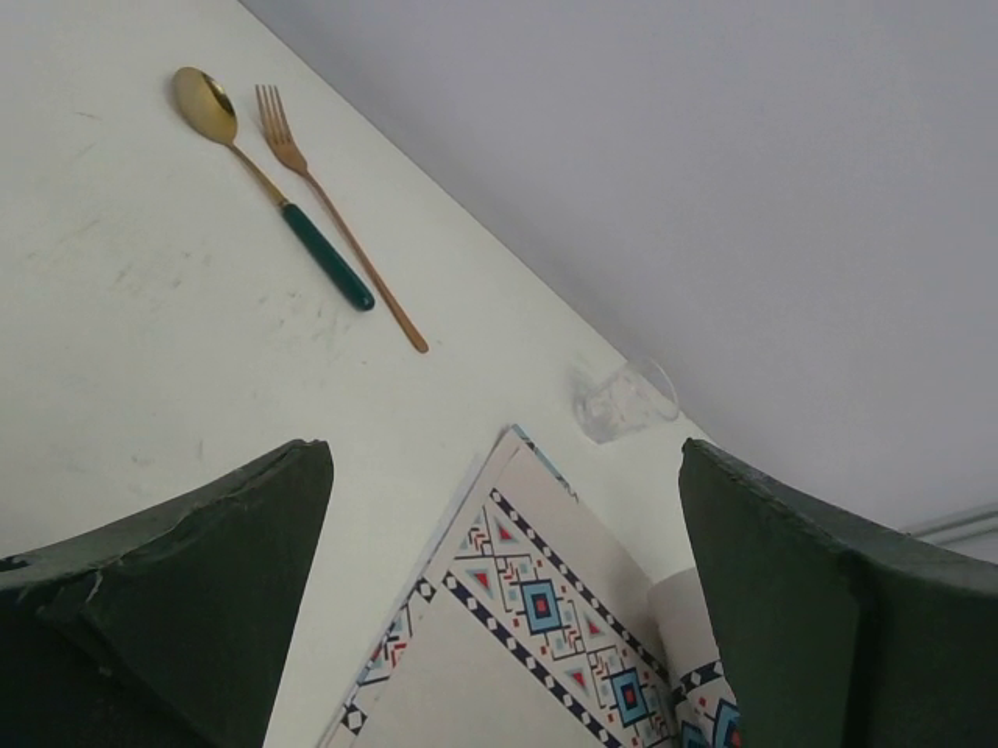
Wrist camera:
Let me know the depth of the fork @ [278, 139].
0.425 metres
Tell me the sideways offset of the fork @ [278, 139] relative to the end effector.
0.159 metres left
